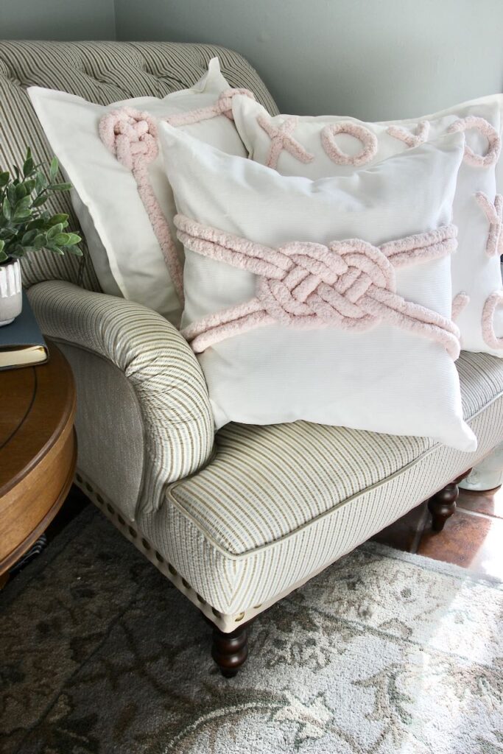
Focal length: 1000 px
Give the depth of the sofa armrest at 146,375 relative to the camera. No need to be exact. 57 inches.
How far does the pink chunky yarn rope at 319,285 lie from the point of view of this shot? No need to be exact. 59 inches.
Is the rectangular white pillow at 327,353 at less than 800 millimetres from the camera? Nope.
